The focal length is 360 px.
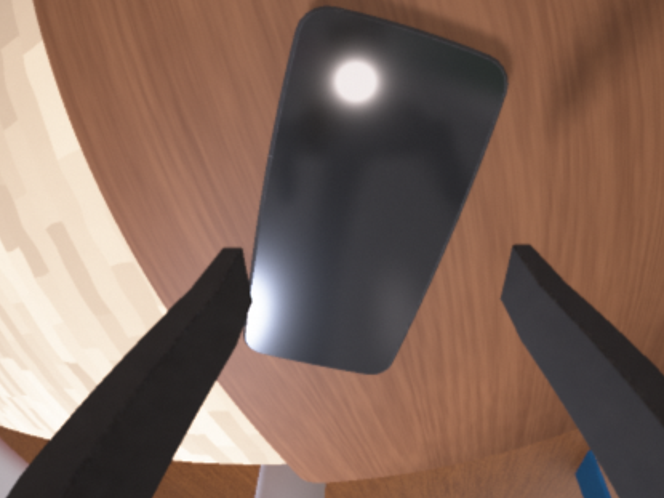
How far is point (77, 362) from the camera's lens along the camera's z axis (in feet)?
0.71

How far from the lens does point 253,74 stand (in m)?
0.12

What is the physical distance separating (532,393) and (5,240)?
1.152 feet

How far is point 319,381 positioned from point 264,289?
7.4cm

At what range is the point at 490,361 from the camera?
18.3 centimetres

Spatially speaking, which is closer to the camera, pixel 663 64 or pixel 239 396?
pixel 663 64

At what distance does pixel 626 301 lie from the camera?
159mm

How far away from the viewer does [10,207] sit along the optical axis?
0.15 m

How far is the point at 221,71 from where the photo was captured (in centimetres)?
11.8

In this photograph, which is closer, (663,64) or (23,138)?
(663,64)

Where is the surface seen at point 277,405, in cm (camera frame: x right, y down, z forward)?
(-3.5, 9.7, 21.1)

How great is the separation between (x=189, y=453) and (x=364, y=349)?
21.2cm

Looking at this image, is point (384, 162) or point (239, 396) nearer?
point (384, 162)

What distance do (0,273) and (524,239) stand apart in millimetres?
319

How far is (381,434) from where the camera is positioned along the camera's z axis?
0.22 meters

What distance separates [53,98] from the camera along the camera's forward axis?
0.407ft

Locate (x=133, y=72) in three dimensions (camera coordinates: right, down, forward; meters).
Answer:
(-0.079, -0.069, 0.118)
